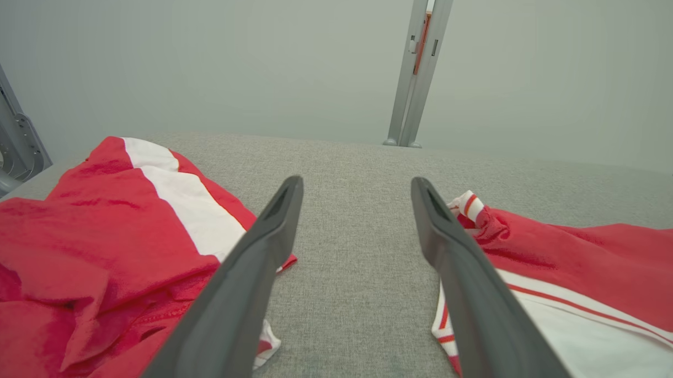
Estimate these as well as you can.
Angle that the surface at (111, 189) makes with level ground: 5 degrees
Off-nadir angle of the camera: 53 degrees
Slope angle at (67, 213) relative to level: 25 degrees
